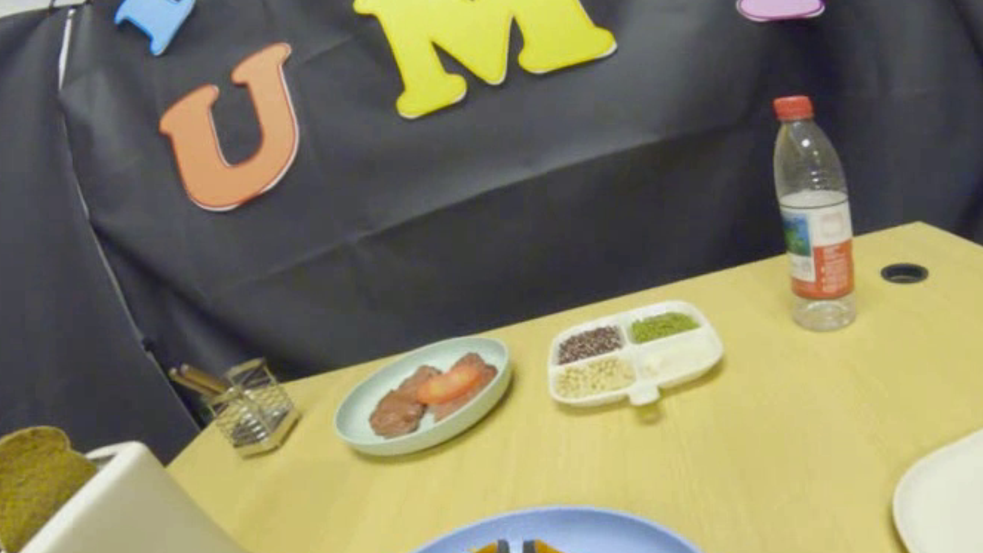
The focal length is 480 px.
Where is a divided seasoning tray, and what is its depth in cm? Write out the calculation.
Position in the image: (605, 365)
Endpoints: (546, 380), (718, 336)
Size in pixels = sqrt((718 - 546)^2 + (380 - 336)^2) = 178 px
True size: about 16.9 cm
Depth = focal length * true size / size in pixels = 480 * 16.9 / 178 = 45.6 cm
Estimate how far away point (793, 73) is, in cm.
56.7
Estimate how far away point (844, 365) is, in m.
0.329
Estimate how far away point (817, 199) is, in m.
0.325
